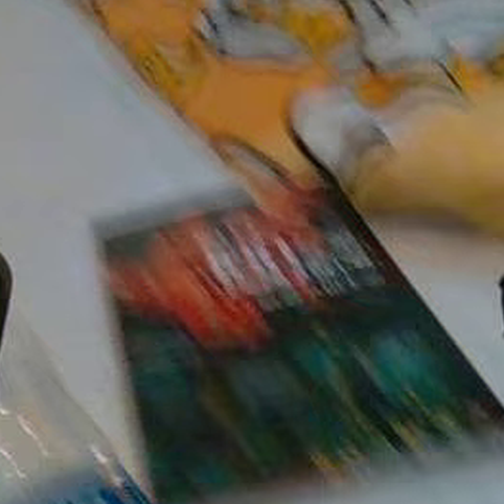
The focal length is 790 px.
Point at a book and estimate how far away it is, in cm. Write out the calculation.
Pixel: (286, 355)
Endpoints: (127, 370), (424, 303)
Size in pixels = sqrt((424 - 127)^2 + (370 - 303)^2) = 304 px
Real size ≈ 13.9 cm
Distance from the camera = focal length * real size / size in pixels = 790 * 13.9 / 304 = 36.1 cm
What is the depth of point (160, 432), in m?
0.313
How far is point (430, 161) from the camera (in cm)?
40.2
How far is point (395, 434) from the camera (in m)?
0.301
